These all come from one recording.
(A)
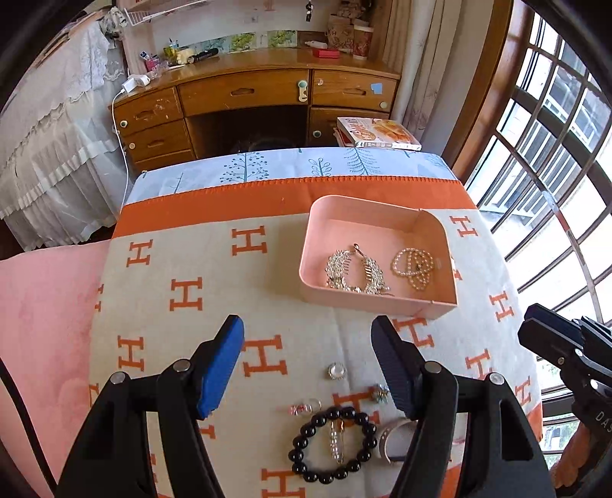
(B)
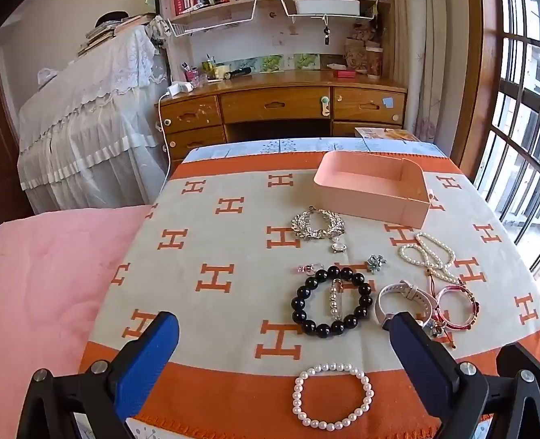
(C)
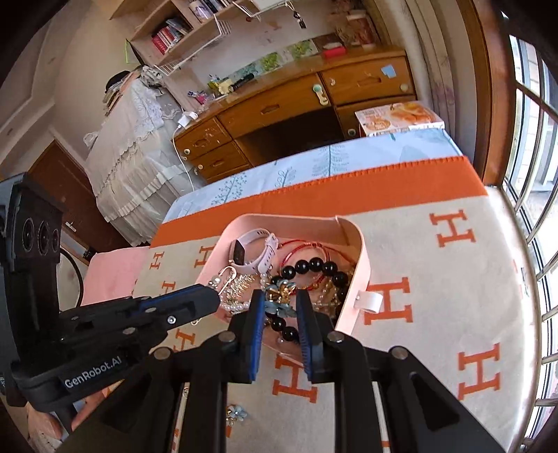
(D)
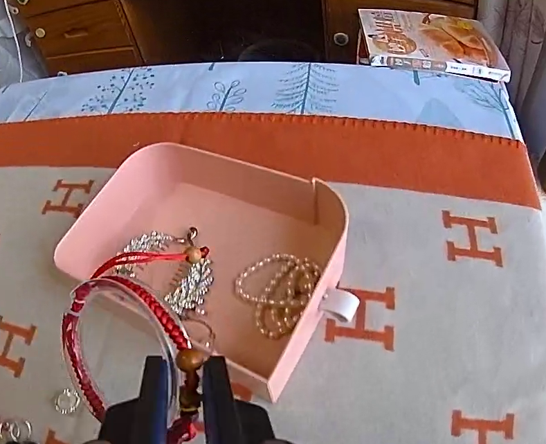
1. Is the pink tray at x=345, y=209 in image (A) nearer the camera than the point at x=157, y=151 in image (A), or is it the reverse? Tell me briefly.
Closer: the pink tray at x=345, y=209 in image (A)
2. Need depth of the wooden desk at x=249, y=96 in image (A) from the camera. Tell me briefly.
70.3 centimeters or so.
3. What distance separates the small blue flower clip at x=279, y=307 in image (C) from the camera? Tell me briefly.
Roughly 11.6 centimeters from the viewpoint.
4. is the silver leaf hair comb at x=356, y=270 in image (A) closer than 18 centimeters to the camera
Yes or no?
no
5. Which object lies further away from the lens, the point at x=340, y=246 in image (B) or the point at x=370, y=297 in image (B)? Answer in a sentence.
It would be the point at x=340, y=246 in image (B).
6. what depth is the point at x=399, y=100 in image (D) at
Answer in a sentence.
It's 39.8 centimeters away.
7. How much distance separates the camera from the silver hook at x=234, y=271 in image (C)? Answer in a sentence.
That's 26.5 centimeters.
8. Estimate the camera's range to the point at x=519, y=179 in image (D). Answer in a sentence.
It's roughly 32.7 centimeters from the lens.
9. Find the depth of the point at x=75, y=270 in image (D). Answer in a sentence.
It's 28.4 centimeters away.
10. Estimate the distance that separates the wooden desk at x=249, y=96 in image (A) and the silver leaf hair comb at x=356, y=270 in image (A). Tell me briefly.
Around 79.8 centimeters, point to point.
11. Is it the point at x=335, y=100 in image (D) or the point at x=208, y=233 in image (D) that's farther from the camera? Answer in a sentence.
That's the point at x=335, y=100 in image (D).
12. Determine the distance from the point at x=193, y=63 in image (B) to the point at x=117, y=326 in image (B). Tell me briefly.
Best guess: 160.8 centimeters.
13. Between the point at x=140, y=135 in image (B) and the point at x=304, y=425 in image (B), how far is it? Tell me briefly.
136.1 centimeters or so.
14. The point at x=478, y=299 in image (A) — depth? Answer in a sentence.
That's 26.9 centimeters.
